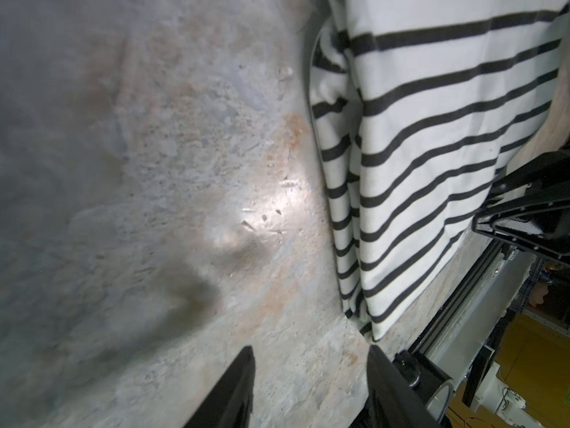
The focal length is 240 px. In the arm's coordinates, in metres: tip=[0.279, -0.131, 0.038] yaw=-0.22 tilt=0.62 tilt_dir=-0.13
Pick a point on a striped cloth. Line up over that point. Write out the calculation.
Striped cloth: at (433, 77)
Going straight down, the gripper lands at: (267, 302)
Offset right in the image ≈ 0.070 m
Offset up in the image ≈ 0.096 m
Image right, in the arm's axes = (cos(yaw), sin(yaw)) = (cos(-0.22), sin(-0.22)) = (0.976, -0.218)
Image up, in the arm's axes = (-sin(yaw), cos(yaw)) = (0.218, 0.976)
Move = offset right * image right + offset up * image up = 0.070 * (0.976, -0.218) + 0.096 * (0.218, 0.976) = (0.089, 0.078) m
Goal = tip + move = (0.279, -0.131) + (0.089, 0.078) = (0.368, -0.053) m
Length of the move = sqrt(0.089^2 + 0.078^2) = 0.118 m
Already lined up (within 0.02 m)? 0.118 >= 0.02, so no
